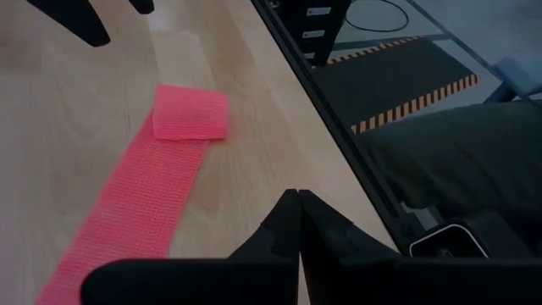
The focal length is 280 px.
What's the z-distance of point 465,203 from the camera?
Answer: 47.7cm from the camera.
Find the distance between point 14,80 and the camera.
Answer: Close to 20.1cm.
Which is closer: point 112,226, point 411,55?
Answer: Point 112,226 is nearer the lens.
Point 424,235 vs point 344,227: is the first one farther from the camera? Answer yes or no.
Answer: Yes.
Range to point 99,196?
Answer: Roughly 16.4cm from the viewpoint.
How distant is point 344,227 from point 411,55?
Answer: roughly 195.4cm
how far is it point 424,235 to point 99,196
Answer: Roughly 19.3cm in a straight line.
